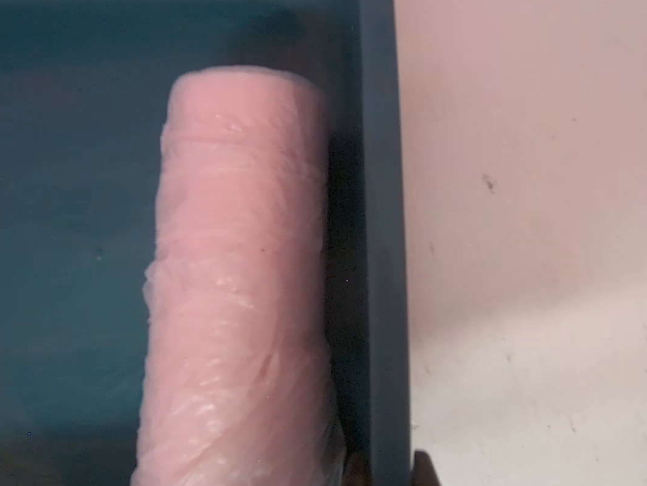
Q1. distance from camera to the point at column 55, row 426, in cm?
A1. 15.9 centimeters.

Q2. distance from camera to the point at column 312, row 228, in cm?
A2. 12.1 centimeters.

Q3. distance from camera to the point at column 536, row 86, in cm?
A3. 15.2 centimeters.

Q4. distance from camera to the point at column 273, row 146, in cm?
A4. 11.9 centimeters.

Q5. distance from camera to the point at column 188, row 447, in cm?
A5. 10.5 centimeters.

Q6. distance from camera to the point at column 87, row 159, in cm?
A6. 16.7 centimeters.

